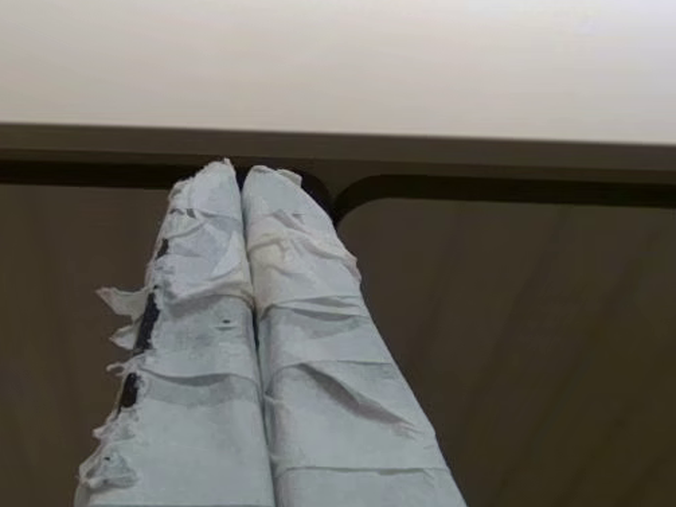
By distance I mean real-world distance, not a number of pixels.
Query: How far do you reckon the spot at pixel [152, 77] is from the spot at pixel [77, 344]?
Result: Estimated: 6.8 in.
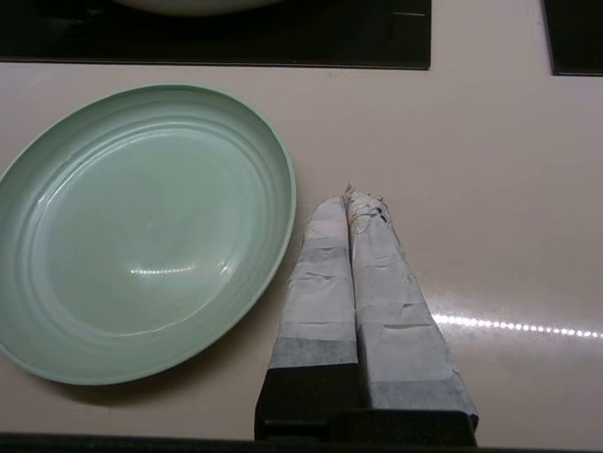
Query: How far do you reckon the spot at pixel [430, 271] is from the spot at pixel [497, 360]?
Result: Estimated: 2.2 in.
